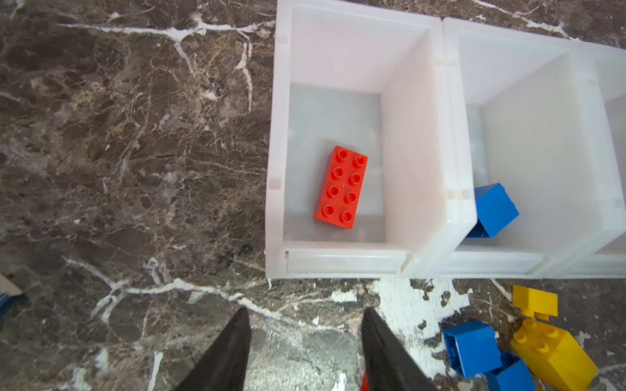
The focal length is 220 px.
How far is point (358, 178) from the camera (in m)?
0.191
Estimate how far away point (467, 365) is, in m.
0.188
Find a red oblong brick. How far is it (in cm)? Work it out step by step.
Pixel: (340, 187)
Edges: (332, 224), (351, 150)
Size in the image = √((351 − 332)² + (224 − 150)²) = 76 px
Physical size ≈ 6.4 cm
Distance = focal length × physical size / size in the image = 220 × 6.4 / 76 = 18.5 cm
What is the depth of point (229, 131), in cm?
20.7
